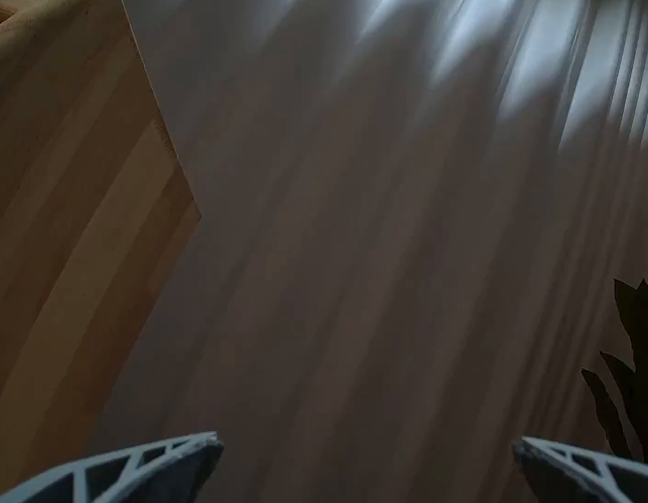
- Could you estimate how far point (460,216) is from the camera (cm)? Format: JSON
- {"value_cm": 116.9}
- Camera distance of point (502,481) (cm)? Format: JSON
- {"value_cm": 95.6}
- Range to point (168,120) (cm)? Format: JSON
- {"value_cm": 112.1}
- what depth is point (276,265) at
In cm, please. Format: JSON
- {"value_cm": 104.0}
